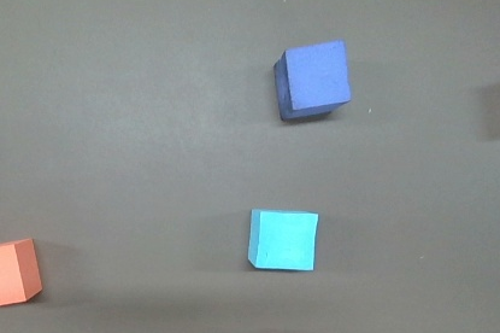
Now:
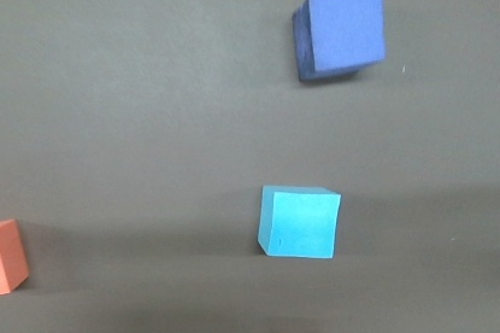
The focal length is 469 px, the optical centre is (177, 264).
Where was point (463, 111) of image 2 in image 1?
[422, 146]
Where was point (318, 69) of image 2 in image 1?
[295, 108]
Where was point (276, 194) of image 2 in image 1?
[262, 213]
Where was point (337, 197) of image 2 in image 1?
[315, 216]
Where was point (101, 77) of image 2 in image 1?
[112, 116]
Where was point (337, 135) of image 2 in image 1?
[315, 166]
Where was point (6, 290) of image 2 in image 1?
[23, 298]
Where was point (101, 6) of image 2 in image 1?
[113, 58]
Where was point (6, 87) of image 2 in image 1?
[30, 124]
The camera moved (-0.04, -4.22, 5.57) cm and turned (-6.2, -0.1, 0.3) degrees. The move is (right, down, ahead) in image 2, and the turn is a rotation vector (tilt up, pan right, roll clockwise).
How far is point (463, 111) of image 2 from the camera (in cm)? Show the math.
In image 1: (422, 146)
Lens distortion: small
With the camera's turn undone = (422, 146) rotated by (6.2, 0.1, -0.3) degrees = (431, 89)
Shift in x = 431 - 463 = -32 px
Pixels from centre = 431 - 177 = 254 px
Depth = (focal length * move right - pixels from centre * move ahead) / shift = (469 * (-0.04) - 254 * 5.57) / (-32) = (-18.76 - 1414.78) / (-32) = -1433.54 / (-32) = 44.8 cm
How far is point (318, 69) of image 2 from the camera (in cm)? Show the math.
In image 1: (295, 108)
Lens distortion: small
With the camera's turn undone = (295, 108) rotated by (6.2, 0.1, -0.3) degrees = (300, 49)
Shift in y = 49 - 69 = -20 px
Pixels from centre = 49 - 264 = -215 px
Depth = (focal length * move down - pixels from centre * move ahead) / shift = (469 * (-4.22) - (-215) * 5.57) / (-20) = (-1979.18 - (-1197.55)) / (-20) = -781.63 / (-20) = 39.1 cm
